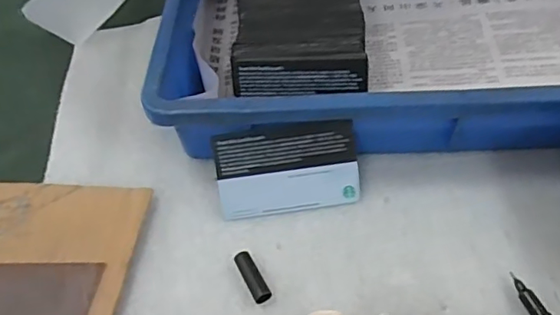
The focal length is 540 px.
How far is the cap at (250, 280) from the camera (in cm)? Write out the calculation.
Endpoints: (238, 252), (265, 301)
Physical size ≈ 3.2 cm
Apparent size = √((265 - 238)² + (301 - 252)²) = 56 px
Distance = focal length · physical size / apparent size = 540 · 3.2 / 56 = 30.9 cm
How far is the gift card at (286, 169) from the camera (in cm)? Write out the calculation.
Endpoints: (216, 176), (356, 157)
Physical size ≈ 8.7 cm
Apparent size = √((356 - 216)² + (176 - 157)²) = 141 px
Distance = focal length · physical size / apparent size = 540 · 8.7 / 141 = 33.3 cm
